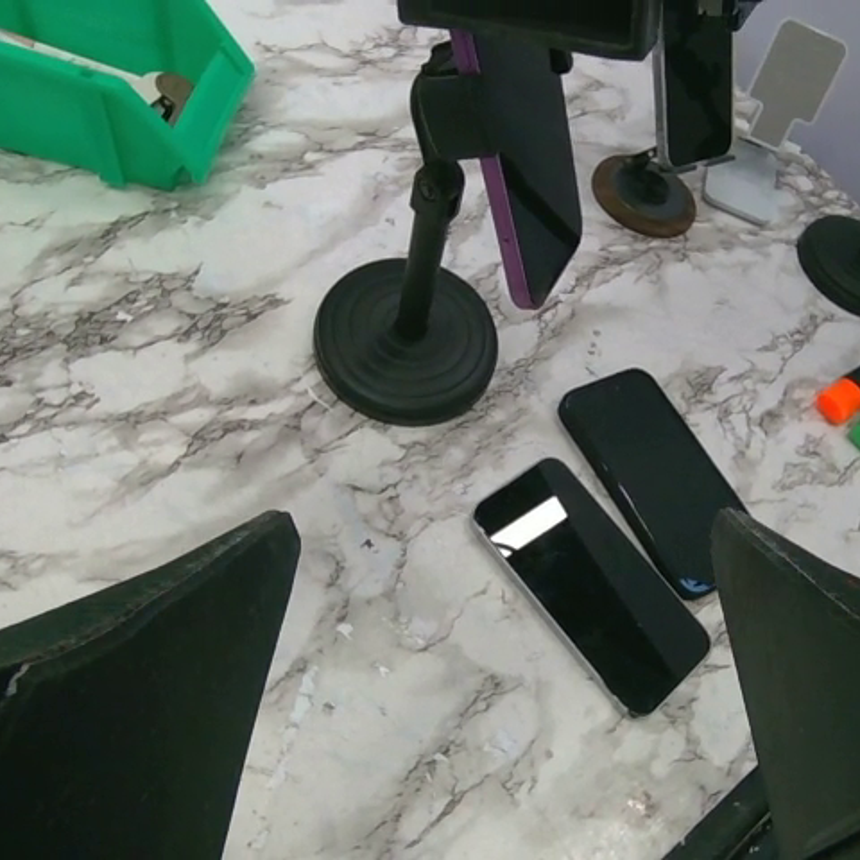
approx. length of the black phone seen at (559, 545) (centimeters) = 14.3
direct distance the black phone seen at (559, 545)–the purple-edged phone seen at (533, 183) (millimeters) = 202
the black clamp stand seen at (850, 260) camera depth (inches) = 24.0
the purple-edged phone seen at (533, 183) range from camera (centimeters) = 27.4
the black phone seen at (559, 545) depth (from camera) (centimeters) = 39.7
